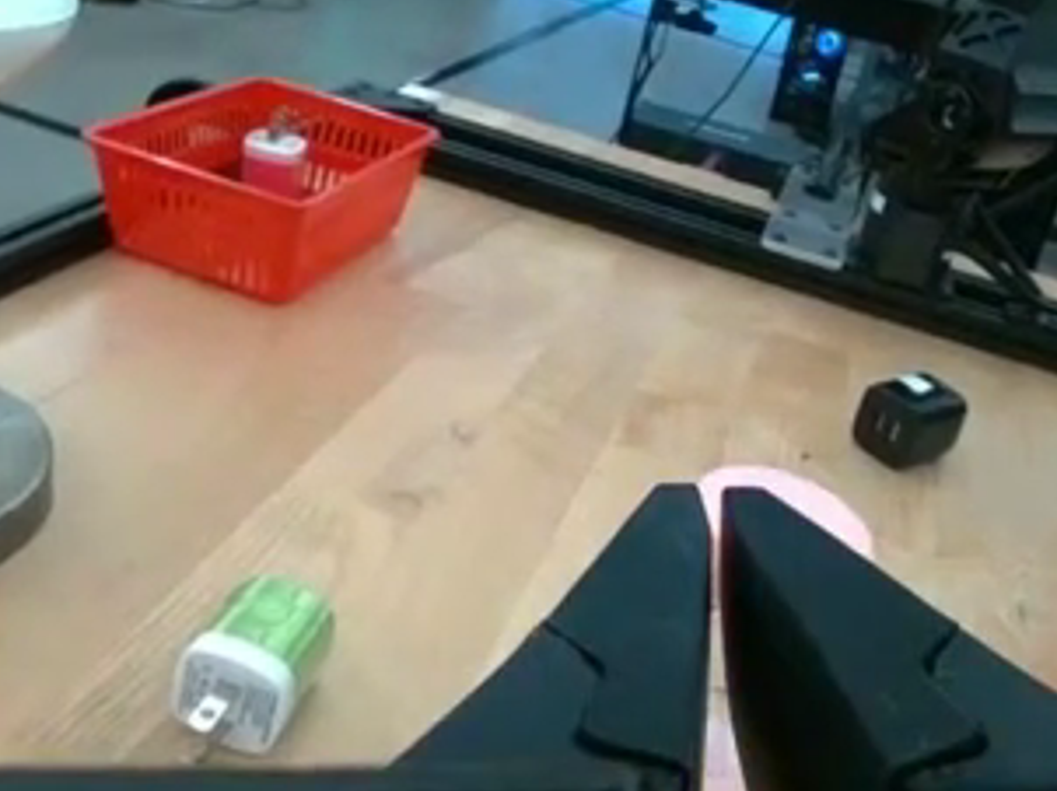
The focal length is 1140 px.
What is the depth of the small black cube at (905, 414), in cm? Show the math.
Real span ≈ 4.5 cm
Opposite edges: (875, 384), (944, 454)
Span in the image = √((944 - 875)² + (454 - 384)²) = 98 px
Depth = focal length × real span / span in the image = 1140 × 4.5 / 98 = 52.3 cm
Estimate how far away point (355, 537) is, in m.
0.381
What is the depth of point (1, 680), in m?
0.294
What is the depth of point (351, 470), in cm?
41.3
